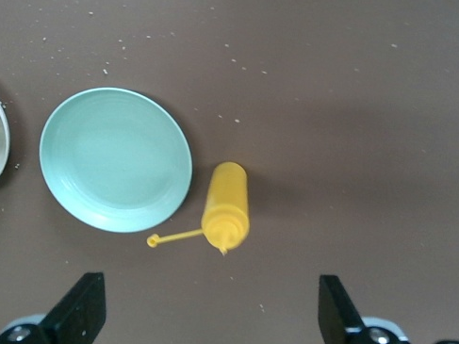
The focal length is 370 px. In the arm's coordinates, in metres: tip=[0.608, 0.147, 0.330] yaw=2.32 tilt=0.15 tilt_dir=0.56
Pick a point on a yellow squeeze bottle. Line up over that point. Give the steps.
Yellow squeeze bottle: at (225, 221)
Spot straight below the gripper: (236, 129)
Offset right in the image ≈ -0.007 m
Offset up in the image ≈ -0.065 m
Image right, in the arm's axes = (cos(yaw), sin(yaw)) = (cos(2.32), sin(2.32)) = (-0.681, 0.732)
Image up, in the arm's axes = (-sin(yaw), cos(yaw)) = (-0.732, -0.681)
Move = offset right * image right + offset up * image up = -0.007 * (-0.681, 0.732) + (-0.065) * (-0.732, -0.681) = (0.052, 0.039) m
Target = tip + move = (0.608, 0.147) + (0.052, 0.039) = (0.660, 0.186) m
Length of the move = sqrt(0.052^2 + 0.039^2) = 0.065 m
Already lined up (within 0.02 m)? 0.065 >= 0.02, so no
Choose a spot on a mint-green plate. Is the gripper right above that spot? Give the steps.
Mint-green plate: at (117, 157)
Spot straight below the gripper: (236, 129)
Offset right in the image ≈ -0.161 m
Offset up in the image ≈ -0.038 m
Image right, in the arm's axes = (cos(yaw), sin(yaw)) = (cos(2.32), sin(2.32)) = (-0.681, 0.732)
Image up, in the arm's axes = (-sin(yaw), cos(yaw)) = (-0.732, -0.681)
Move = offset right * image right + offset up * image up = -0.161 * (-0.681, 0.732) + (-0.038) * (-0.732, -0.681) = (0.137, -0.092) m
Target = tip + move = (0.608, 0.147) + (0.137, -0.092) = (0.745, 0.055) m
Length of the move = sqrt(0.137^2 + (-0.092)^2) = 0.165 m
Lined up (within 0.02 m)? 0.165 >= 0.02, so no
